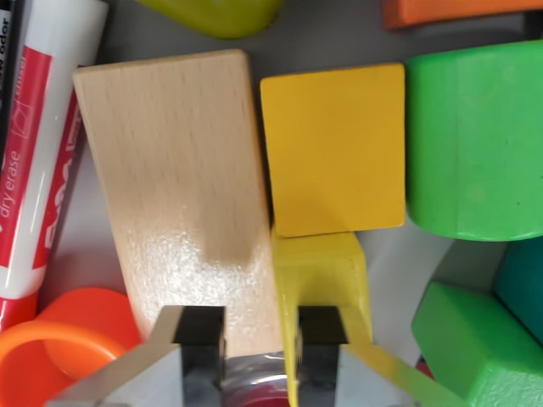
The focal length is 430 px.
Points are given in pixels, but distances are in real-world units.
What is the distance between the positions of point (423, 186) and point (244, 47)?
0.07 meters

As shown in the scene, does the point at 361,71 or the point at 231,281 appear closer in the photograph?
the point at 361,71

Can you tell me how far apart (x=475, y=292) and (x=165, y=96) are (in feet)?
0.40

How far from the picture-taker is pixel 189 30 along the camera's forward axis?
12.7 cm

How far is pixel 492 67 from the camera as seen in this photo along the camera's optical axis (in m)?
0.09

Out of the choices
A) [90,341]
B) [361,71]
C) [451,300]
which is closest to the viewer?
[361,71]

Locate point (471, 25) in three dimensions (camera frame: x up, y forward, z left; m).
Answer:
(0.053, 0.127, -0.057)

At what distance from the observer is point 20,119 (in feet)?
0.39

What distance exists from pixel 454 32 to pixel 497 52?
0.04 m

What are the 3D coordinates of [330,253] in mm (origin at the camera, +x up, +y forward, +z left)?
(-12, 105, -13)

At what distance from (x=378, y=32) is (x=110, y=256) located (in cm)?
11.2

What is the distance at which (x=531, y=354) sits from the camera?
117mm

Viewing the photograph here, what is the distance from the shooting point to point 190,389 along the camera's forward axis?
0.09 m

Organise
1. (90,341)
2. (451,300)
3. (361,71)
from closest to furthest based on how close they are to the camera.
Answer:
(361,71) → (90,341) → (451,300)

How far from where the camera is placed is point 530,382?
0.11 meters

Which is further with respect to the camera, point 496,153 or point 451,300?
point 451,300

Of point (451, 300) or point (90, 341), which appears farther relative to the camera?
point (451, 300)

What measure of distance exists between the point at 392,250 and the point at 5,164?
12.2cm

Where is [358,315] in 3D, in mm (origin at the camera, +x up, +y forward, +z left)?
(-26, 101, -19)

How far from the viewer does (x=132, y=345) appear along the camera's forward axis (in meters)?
0.13

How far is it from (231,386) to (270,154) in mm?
90

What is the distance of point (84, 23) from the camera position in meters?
0.11

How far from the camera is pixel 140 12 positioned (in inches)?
4.92
